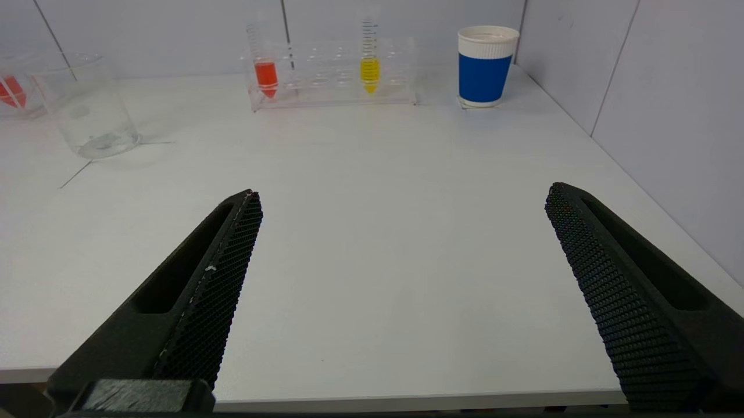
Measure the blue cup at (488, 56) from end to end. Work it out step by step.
Real size ≈ 10.7 cm
Endpoints: (488, 25), (488, 106)
Apparent size = 106 - 25 = 81 px
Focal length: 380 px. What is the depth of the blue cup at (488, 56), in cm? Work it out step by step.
Depth = focal length · real size / apparent size = 380 · 10.7 / 81 = 50.2 cm
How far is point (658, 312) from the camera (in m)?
0.074
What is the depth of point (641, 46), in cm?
35.6
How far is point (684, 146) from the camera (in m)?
0.310
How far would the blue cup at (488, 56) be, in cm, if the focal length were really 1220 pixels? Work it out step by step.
Depth = focal length · real size / apparent size = 1220 · 10.7 / 81 = 161.2 cm
